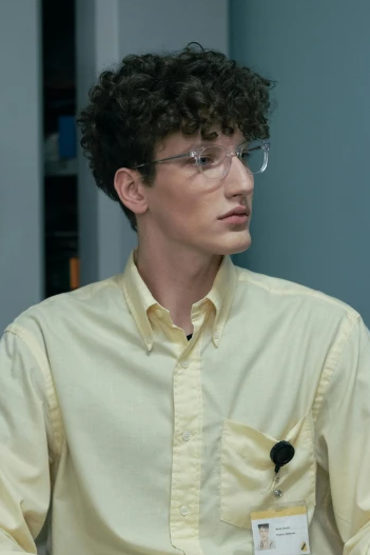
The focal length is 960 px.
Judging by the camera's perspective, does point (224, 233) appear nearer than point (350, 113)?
Yes

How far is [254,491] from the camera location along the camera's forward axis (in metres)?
1.53

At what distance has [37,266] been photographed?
2331mm

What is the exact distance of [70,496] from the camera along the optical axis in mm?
1579

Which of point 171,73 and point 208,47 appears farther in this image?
point 208,47

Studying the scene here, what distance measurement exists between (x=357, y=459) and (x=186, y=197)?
508 mm

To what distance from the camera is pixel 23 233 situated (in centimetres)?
231

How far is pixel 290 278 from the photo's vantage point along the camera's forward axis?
244 cm

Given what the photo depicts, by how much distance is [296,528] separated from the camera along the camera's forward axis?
4.97 feet

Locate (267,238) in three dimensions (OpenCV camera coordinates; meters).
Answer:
(0.22, -0.10, 2.51)

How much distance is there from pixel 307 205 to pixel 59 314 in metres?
0.94

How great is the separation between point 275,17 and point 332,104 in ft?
1.08

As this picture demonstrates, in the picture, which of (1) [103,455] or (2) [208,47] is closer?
(1) [103,455]

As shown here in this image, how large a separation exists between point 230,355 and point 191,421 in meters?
0.13

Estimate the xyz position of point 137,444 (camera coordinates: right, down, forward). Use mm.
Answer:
(-76, 268, 1523)

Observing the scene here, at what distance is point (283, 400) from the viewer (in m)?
1.55

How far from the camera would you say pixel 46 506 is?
1.54 metres

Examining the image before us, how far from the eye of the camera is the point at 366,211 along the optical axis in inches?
86.7

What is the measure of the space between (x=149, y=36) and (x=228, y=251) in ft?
3.44

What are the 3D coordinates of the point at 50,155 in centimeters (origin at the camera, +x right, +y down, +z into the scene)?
(-38, -35, 274)

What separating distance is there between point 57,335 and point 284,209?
1.01m
